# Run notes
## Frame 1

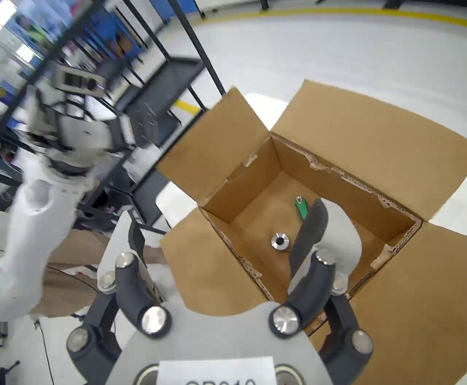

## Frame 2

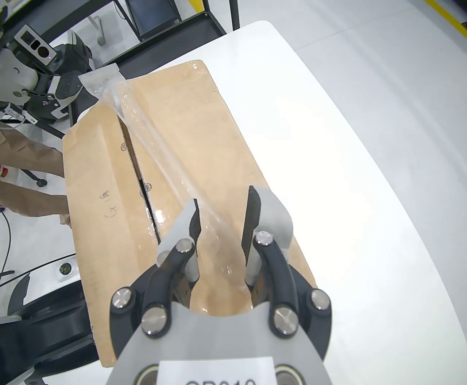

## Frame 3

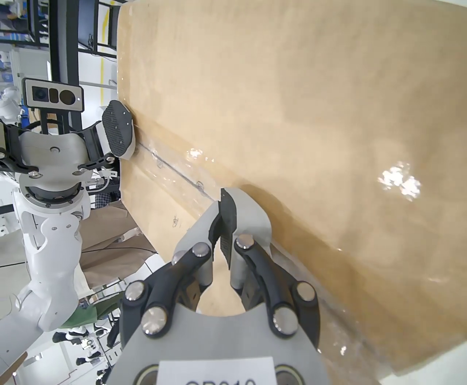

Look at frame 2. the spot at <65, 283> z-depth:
0.557 metres
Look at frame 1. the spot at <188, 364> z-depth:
0.048 metres
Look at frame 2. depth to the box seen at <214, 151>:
0.197 metres
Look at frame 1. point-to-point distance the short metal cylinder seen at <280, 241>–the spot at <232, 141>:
0.248 metres
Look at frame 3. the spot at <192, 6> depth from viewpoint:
0.103 metres
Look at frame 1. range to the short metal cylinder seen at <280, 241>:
0.400 metres
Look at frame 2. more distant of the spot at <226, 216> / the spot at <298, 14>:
The spot at <298, 14>
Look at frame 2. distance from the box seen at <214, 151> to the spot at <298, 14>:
1.674 metres
